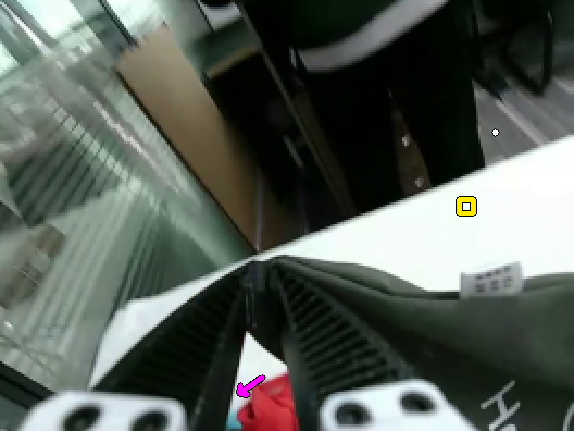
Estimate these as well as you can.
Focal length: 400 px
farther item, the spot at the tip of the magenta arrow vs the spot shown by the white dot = the spot shown by the white dot
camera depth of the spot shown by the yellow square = 57 cm
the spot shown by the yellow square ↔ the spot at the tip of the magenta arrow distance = 39 cm
